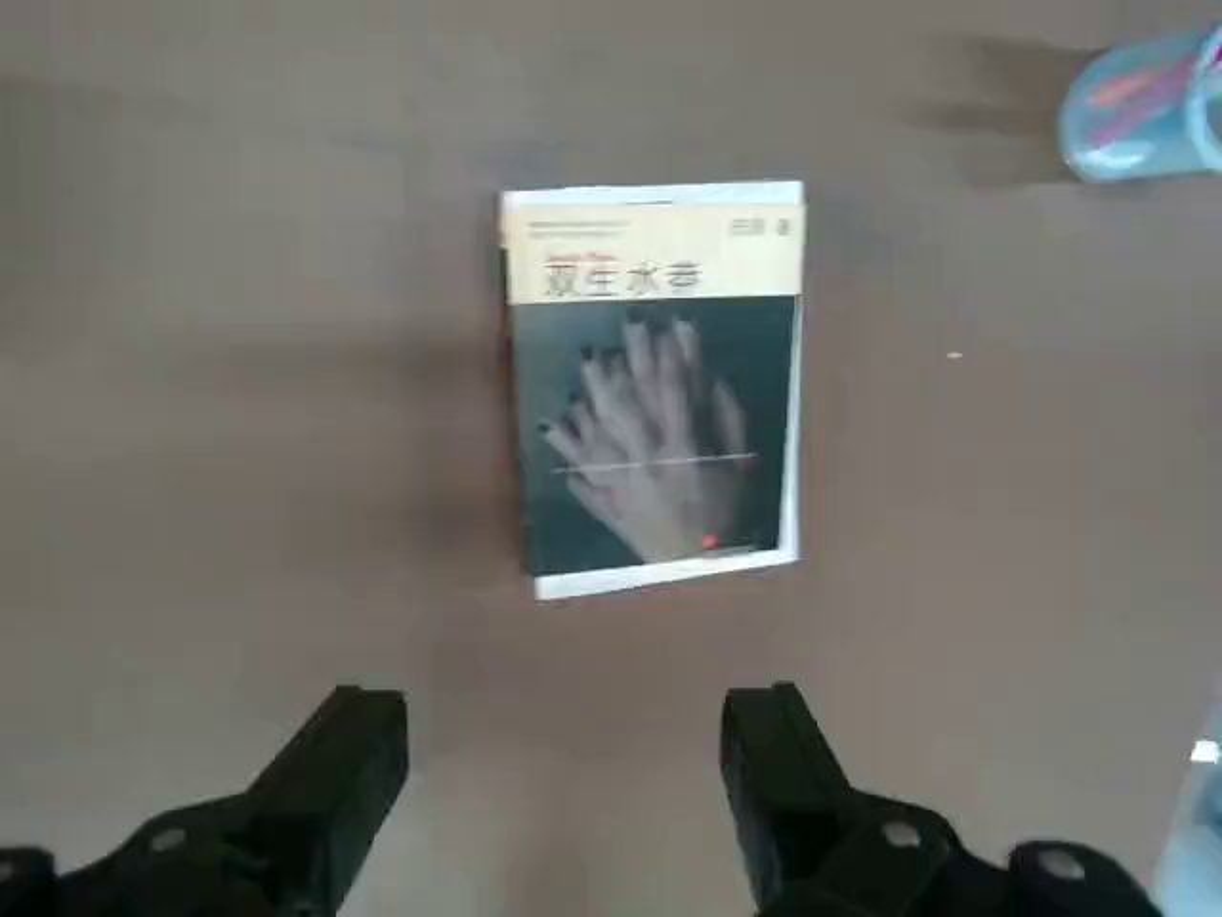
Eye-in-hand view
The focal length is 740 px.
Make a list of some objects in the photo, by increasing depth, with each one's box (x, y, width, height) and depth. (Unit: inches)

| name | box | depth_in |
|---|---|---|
| book | [500, 181, 304, 419] | 16.5 |
| blue translucent cup | [1058, 25, 164, 156] | 17.6 |

